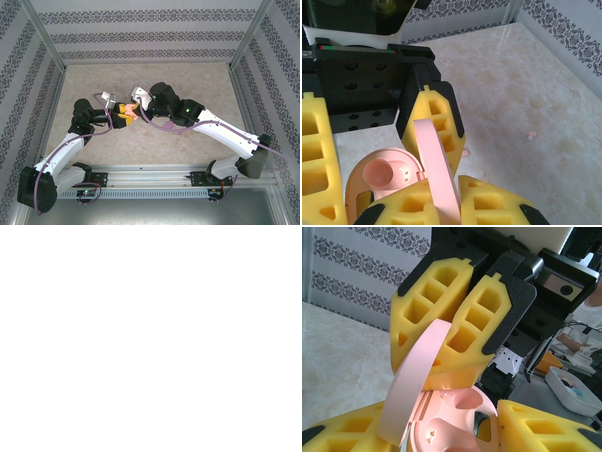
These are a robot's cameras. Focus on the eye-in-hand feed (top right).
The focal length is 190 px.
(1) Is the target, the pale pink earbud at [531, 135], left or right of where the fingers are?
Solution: right
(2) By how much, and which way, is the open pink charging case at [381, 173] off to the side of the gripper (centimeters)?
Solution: 3.9 left
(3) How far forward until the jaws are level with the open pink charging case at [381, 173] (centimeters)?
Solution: 0.8
